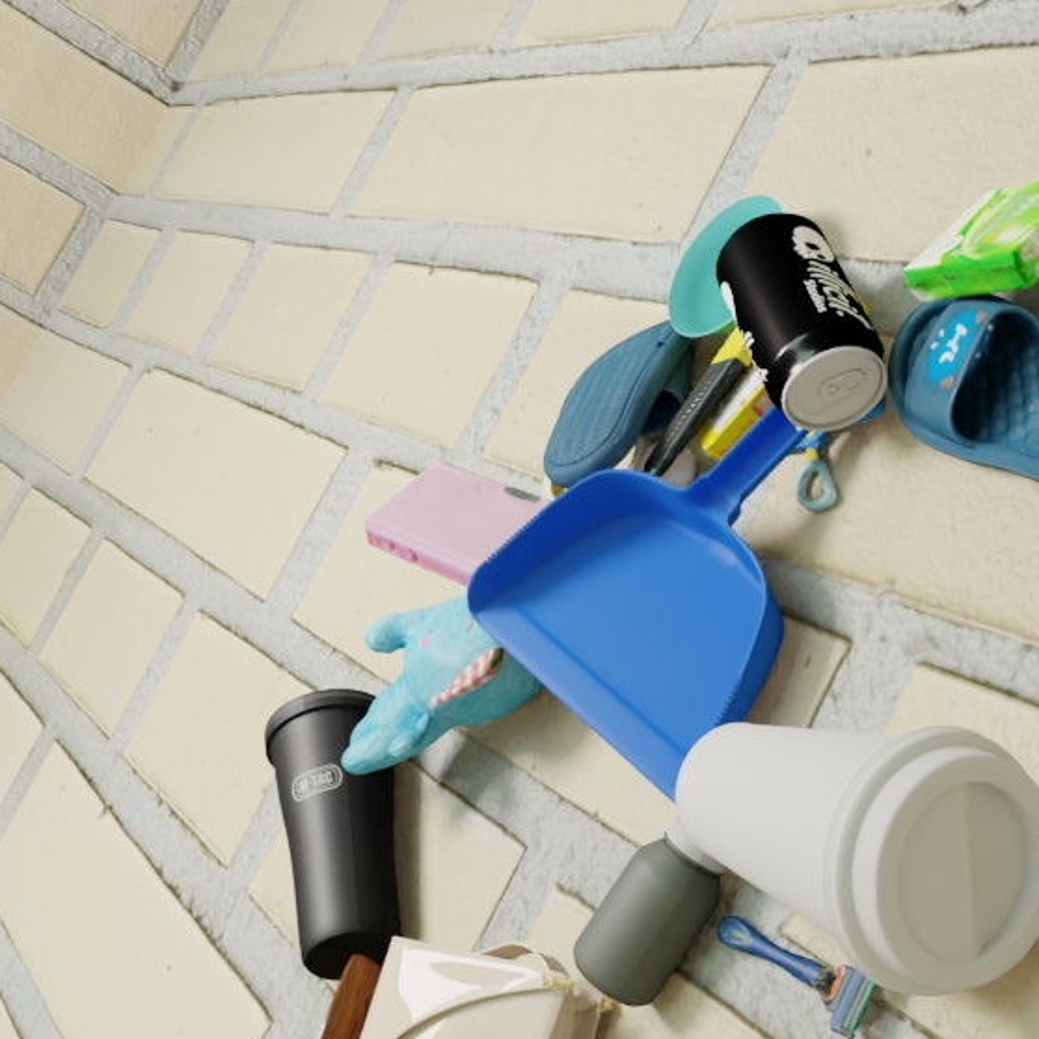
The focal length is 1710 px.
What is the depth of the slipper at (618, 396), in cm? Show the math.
Edge pixels: (542, 461), (693, 347)
Real size across the view: about 14.4 cm
Size in pixels = sqrt((693 - 542)^2 + (461 - 347)^2) = 189 px
Depth = focal length * real size / size in pixels = 1710 * 14.4 / 189 = 130.3 cm
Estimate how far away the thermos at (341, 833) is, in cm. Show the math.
Edge pixels: (317, 690), (363, 957)
Real size across the view: about 20.8 cm
Size in pixels = sqrt((363 - 317)^2 + (957 - 690)^2) = 271 px
Depth = focal length * real size / size in pixels = 1710 * 20.8 / 271 = 131.2 cm
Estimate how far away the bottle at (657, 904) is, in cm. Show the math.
Edge pixels: (696, 859), (602, 994)
Real size across the view: about 9.9 cm
Size in pixels = sqrt((696 - 602)^2 + (994 - 859)^2) = 165 px
Depth = focal length * real size / size in pixels = 1710 * 9.9 / 165 = 102.6 cm
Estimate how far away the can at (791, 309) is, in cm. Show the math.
Edge pixels: (753, 218), (851, 427)
Real size across the view: about 15.2 cm
Size in pixels = sqrt((851 - 753)^2 + (427 - 218)^2) = 231 px
Depth = focal length * real size / size in pixels = 1710 * 15.2 / 231 = 112.5 cm
